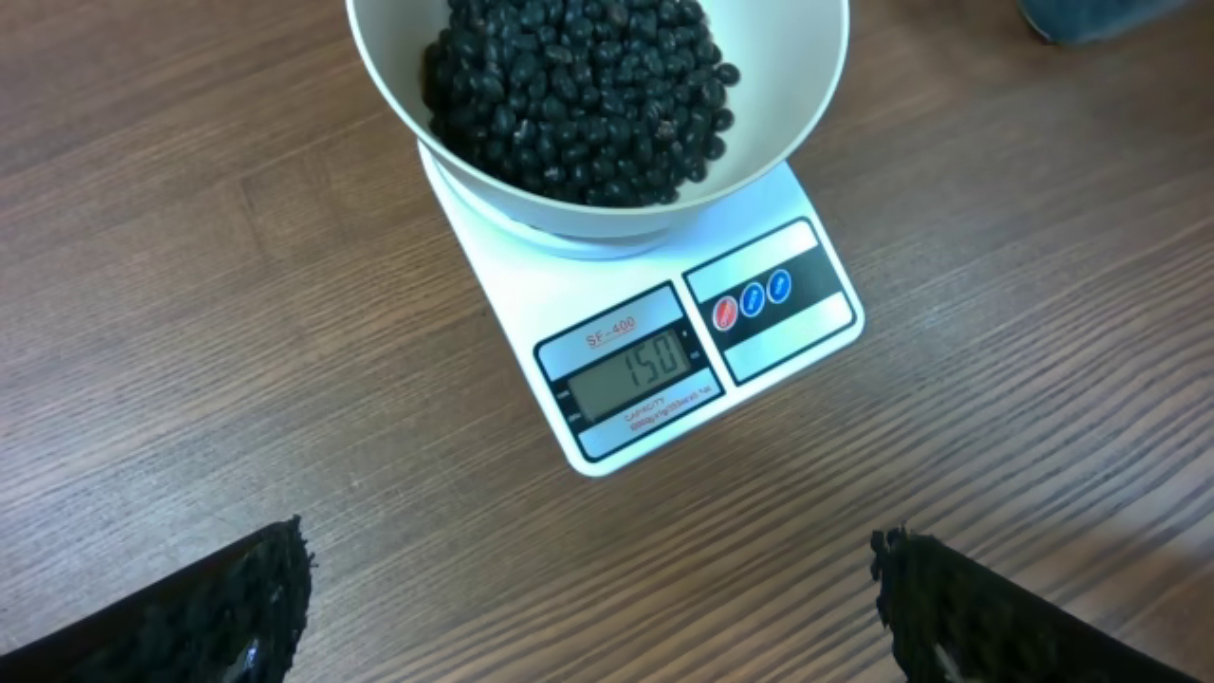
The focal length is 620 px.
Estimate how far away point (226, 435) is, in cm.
25.7
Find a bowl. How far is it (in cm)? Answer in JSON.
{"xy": [782, 36], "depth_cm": 24.3}
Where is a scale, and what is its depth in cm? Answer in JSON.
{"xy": [659, 323], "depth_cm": 26.8}
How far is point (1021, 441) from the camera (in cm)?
30.0
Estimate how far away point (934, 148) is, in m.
0.327
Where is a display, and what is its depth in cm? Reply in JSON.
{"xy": [651, 361], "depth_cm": 26.6}
